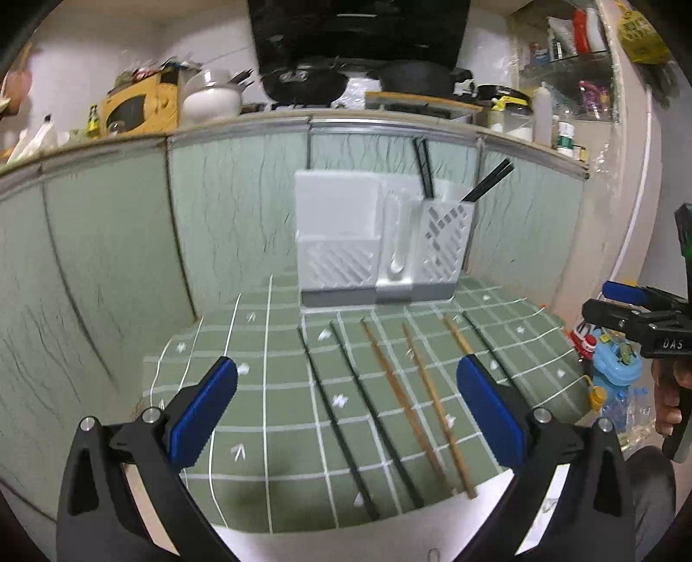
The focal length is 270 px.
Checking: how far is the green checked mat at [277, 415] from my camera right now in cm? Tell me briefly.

Looks like 22.1 centimetres.

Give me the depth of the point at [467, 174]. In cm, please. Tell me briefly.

Looks like 61.3 centimetres.

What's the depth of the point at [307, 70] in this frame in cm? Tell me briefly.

Roughly 63.2 centimetres from the viewpoint.

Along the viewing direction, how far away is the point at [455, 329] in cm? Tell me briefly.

That's 34.2 centimetres.

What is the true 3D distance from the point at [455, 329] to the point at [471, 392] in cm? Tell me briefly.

I'd say 27.0 centimetres.

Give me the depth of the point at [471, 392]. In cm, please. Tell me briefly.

It's about 9.2 centimetres away.

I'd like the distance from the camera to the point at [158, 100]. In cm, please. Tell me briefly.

I'd say 63.6 centimetres.

